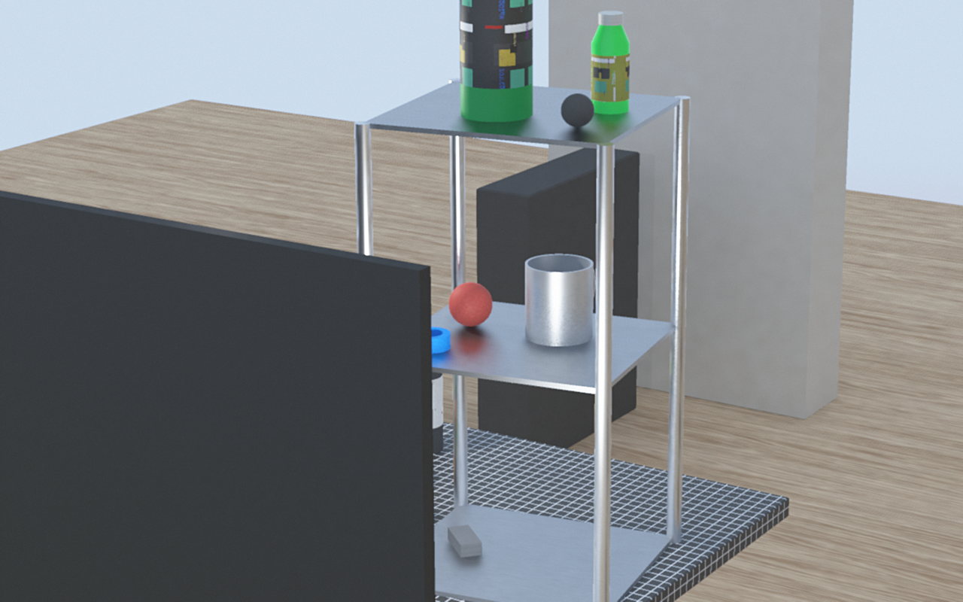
In camera coordinates, the mug @ (x=559, y=299) has a depth of 2.77m.
Straight-line distance, the ball @ (x=577, y=110) to the bottle @ (x=610, y=65): 0.10m.
The point at (x=638, y=278) is more remote from the camera than the ball @ (x=577, y=110) by 3.01m.
The depth gap between the point at (x=674, y=393) and the farther point at (x=590, y=445) is 2.40m.
